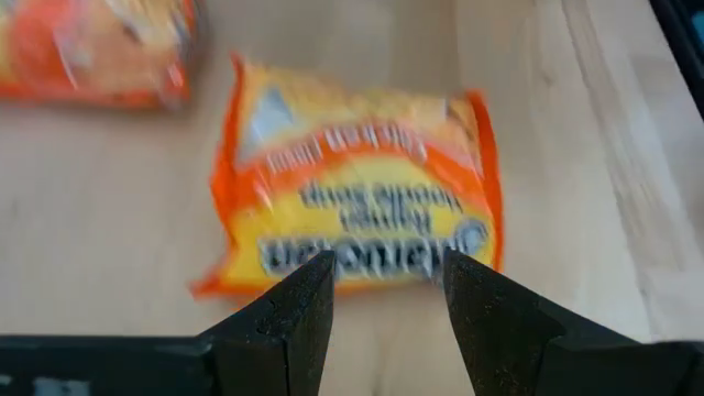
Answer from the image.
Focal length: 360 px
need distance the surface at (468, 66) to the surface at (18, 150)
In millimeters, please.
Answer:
Best guess: 254 mm.
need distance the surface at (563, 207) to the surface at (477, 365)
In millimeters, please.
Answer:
Best guess: 151 mm.
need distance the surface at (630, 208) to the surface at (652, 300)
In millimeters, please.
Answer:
Best guess: 54 mm.
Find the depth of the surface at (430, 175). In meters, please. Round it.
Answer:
Maybe 0.15 m.
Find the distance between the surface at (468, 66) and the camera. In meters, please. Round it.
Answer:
Its depth is about 0.24 m.
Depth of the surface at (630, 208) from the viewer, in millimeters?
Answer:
Somewhere near 207 mm.
